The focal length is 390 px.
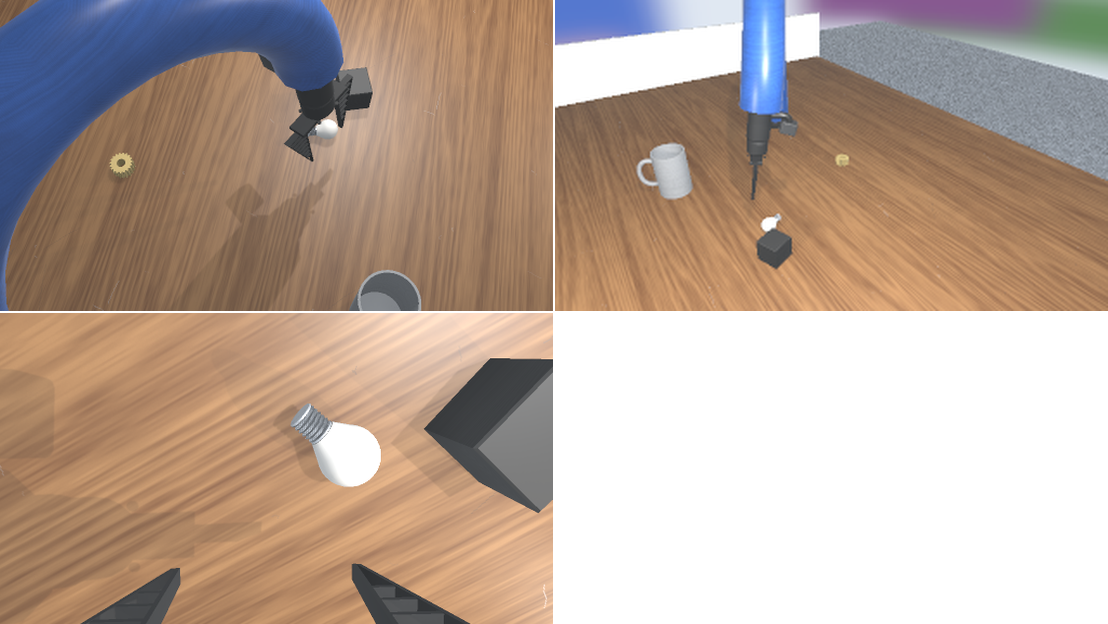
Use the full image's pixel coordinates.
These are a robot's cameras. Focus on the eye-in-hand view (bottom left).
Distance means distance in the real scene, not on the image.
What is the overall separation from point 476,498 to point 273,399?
12.7cm

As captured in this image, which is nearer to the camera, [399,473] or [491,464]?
[491,464]

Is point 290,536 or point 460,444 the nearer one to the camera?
point 460,444

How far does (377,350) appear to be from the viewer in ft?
0.633

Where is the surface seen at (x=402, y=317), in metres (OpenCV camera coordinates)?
(0.060, -0.072, 0.190)

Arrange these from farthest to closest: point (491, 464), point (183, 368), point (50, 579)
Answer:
1. point (50, 579)
2. point (183, 368)
3. point (491, 464)

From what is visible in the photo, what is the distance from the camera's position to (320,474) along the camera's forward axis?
208mm

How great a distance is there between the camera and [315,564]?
0.222 meters

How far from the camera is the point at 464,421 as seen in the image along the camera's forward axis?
18.0 centimetres

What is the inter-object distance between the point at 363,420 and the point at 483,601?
139 millimetres

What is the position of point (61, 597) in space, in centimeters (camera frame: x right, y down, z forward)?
(-11.8, 7.0, 21.2)

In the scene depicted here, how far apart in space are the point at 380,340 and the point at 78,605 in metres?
0.212

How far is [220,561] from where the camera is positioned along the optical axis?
0.708ft

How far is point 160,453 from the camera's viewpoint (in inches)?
7.71

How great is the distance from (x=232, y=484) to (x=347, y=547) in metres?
0.075

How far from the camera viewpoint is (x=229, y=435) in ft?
0.646

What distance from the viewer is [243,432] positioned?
0.197 metres
